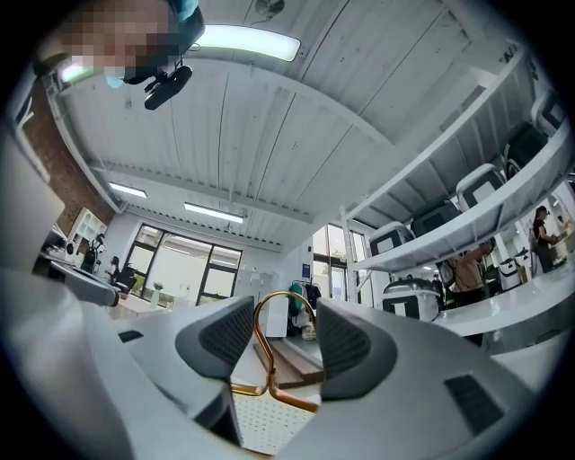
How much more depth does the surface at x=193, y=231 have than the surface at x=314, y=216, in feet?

1.9

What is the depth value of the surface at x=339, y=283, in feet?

12.8

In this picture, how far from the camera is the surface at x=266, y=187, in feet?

6.9

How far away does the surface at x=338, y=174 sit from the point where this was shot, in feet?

5.9

